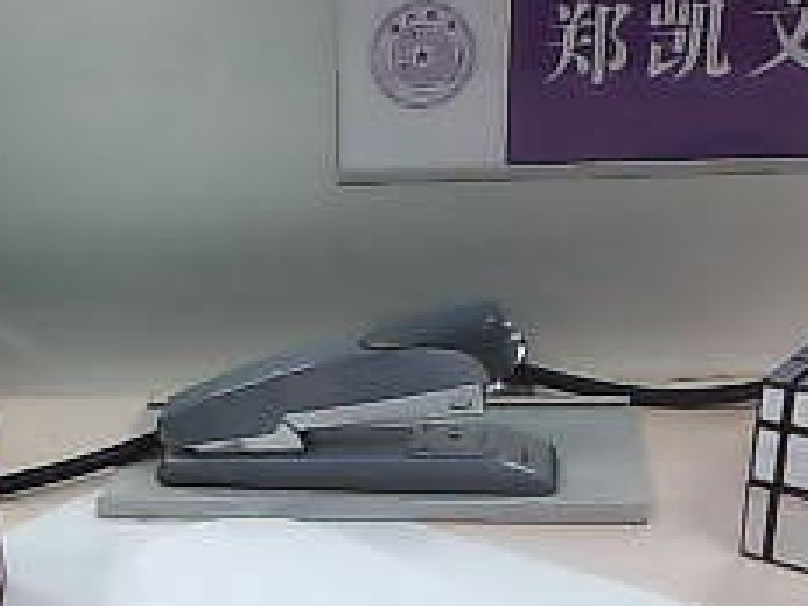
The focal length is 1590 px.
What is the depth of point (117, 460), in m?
0.565
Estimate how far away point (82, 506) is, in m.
0.542
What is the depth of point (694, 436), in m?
0.557
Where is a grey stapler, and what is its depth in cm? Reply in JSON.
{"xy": [379, 408], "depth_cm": 52.6}
